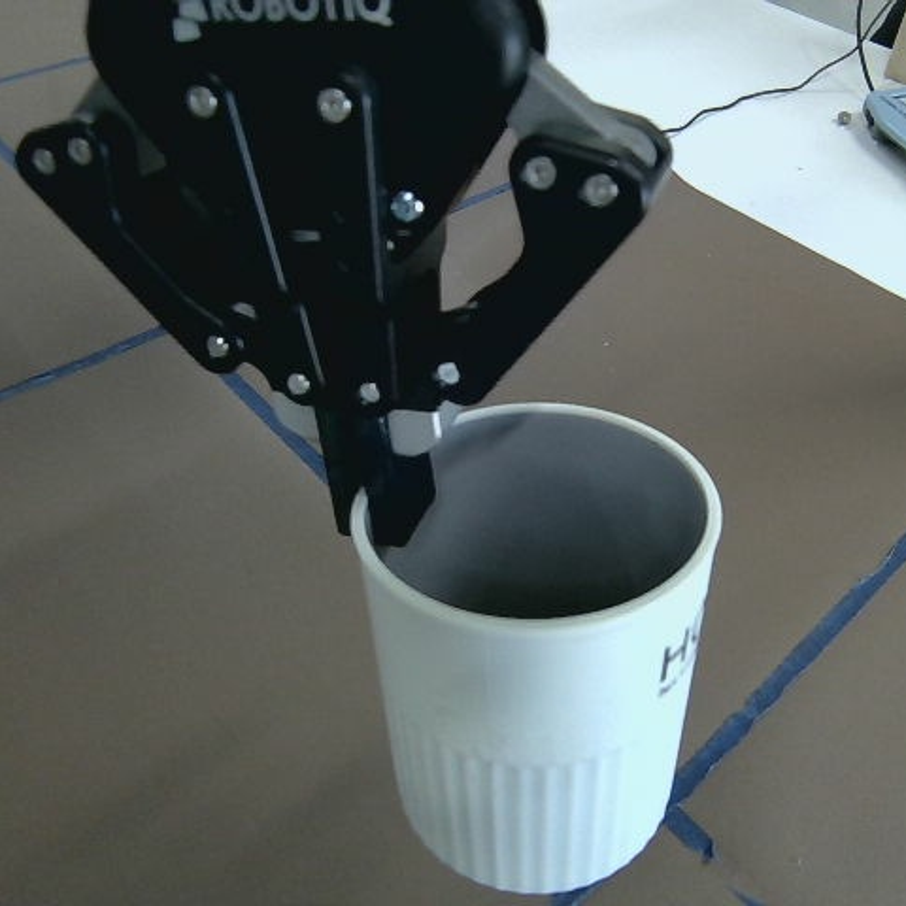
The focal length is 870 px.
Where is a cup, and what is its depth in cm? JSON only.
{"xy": [563, 652], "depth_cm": 18.5}
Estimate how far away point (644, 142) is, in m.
0.15
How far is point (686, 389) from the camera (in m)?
0.53
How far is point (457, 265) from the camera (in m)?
0.61
